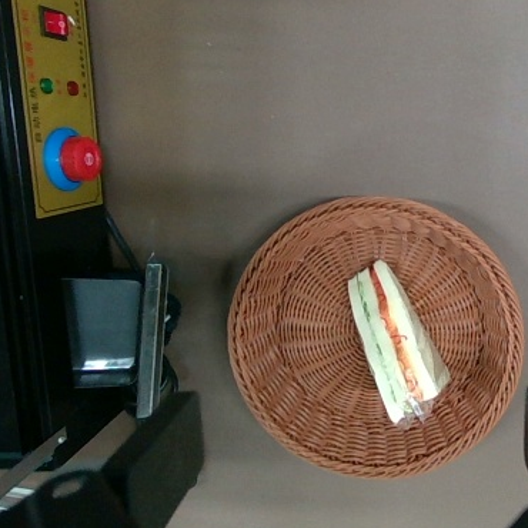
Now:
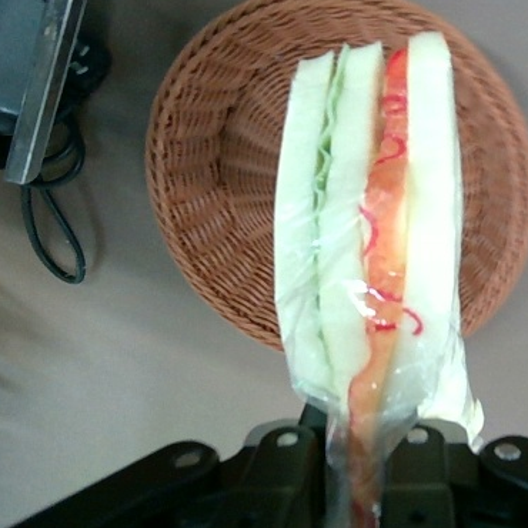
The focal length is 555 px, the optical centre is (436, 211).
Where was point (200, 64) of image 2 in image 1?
[254, 285]
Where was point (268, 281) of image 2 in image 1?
[344, 426]
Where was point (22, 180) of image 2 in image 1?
[149, 412]
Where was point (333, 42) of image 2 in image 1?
[337, 236]
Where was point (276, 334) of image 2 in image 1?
[363, 465]
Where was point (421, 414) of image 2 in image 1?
moved
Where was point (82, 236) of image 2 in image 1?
hidden
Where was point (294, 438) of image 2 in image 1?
on the gripper
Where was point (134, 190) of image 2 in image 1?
[220, 394]
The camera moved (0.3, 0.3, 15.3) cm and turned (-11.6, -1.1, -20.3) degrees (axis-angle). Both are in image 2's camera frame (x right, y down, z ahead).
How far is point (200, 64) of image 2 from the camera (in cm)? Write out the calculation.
Same point in image 1: (254, 285)
Lens distortion: small
With the camera's turn undone = (254, 285) rotated by (11.6, 1.1, 20.3) degrees = (270, 109)
Disparity in x = 270 - 200 = 70 px
Pixels from centre = 270 - 436 = -166 px
Depth = (focal length × move right - pixels from centre × move ahead) / disparity = (555 × 0.3 - (-166) × 15.3) / 70 = (166.5 - (-2539.8)) / 70 = 2706.3 / 70 = 38.7 cm
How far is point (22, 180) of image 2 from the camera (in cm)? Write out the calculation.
Same point in image 1: (149, 412)
Lens distortion: small
With the camera's turn undone = (149, 412) rotated by (11.6, 1.1, 20.3) degrees = (141, 190)
Disparity in x = 141 - 22 = 119 px
Pixels from centre = 141 - 436 = -295 px
Depth = (focal length × move right - pixels from centre × move ahead) / disparity = (555 × 0.3 - (-295) × 15.3) / 119 = (166.5 - (-4513.5)) / 119 = 4680 / 119 = 39.3 cm
